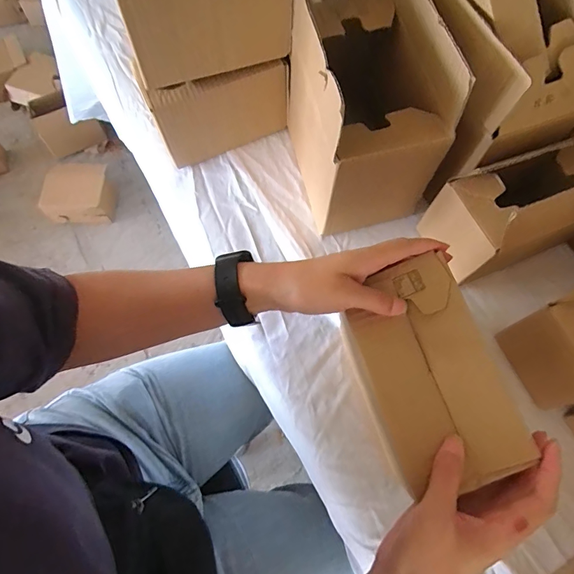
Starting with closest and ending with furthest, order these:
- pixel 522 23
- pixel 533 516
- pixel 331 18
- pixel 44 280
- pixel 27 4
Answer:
pixel 533 516
pixel 44 280
pixel 522 23
pixel 331 18
pixel 27 4

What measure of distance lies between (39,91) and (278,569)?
1553 millimetres

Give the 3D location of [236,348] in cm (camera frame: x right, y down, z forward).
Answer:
(-7.4, 8.8, 57.9)

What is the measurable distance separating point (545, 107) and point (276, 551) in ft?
1.942

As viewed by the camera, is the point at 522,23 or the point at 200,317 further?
the point at 522,23

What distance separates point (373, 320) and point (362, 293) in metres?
0.034

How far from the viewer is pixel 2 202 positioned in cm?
118.4

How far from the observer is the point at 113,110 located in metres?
1.145

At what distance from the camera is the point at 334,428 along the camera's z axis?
0.456 metres

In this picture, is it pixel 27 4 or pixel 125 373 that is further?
pixel 27 4

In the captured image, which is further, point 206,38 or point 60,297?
point 206,38

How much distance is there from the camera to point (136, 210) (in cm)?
126.1

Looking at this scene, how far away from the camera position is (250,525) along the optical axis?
20.60 inches

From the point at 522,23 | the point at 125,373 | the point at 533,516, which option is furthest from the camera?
the point at 125,373

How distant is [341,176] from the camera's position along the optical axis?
408 millimetres

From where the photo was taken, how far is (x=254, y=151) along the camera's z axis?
1.944 feet

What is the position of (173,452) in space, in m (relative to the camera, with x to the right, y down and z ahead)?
(-0.147, 0.213, 0.525)

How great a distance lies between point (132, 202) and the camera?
126.4 cm

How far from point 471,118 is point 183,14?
319 mm

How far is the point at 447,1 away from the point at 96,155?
1218 mm

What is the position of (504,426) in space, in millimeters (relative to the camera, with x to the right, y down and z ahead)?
(161, 103, 303)

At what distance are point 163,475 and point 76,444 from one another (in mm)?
120

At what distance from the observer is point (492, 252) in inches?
16.60
